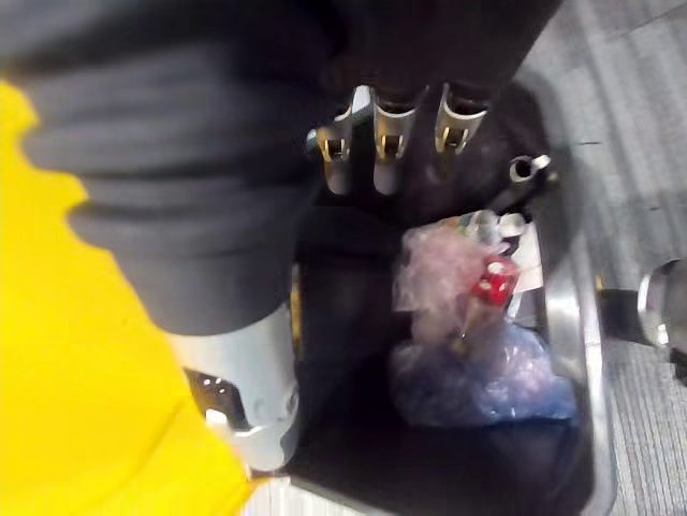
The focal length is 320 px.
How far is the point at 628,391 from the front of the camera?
1.445ft

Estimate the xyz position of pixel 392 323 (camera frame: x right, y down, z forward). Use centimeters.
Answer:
(9.4, 8.7, 53.3)

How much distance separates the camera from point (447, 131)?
0.127m

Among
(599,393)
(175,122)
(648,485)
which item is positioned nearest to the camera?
(175,122)

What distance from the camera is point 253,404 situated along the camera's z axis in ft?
0.241

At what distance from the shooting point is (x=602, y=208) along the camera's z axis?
487 millimetres

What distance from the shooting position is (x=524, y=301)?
45.2 cm

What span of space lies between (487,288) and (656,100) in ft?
1.213

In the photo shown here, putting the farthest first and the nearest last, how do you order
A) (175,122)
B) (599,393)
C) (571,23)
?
1. (571,23)
2. (599,393)
3. (175,122)

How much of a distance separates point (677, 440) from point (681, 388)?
0.066m

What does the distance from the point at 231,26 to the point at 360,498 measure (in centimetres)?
35.7

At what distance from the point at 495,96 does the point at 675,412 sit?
22.15 inches

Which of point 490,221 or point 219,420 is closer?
point 219,420

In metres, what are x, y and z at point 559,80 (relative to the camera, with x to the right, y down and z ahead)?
(0.378, -0.319, 0.545)

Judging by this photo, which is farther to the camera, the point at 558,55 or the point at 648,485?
the point at 558,55

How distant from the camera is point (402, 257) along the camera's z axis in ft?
1.755

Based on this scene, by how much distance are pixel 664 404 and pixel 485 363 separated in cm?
22.9

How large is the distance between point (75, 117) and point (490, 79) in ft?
0.239

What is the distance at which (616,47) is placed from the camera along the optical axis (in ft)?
1.639

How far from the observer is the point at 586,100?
51.8cm

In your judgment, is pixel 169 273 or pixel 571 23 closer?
pixel 169 273

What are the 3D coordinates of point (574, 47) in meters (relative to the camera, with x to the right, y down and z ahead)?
(0.399, -0.369, 0.536)

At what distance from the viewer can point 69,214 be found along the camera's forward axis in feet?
0.168
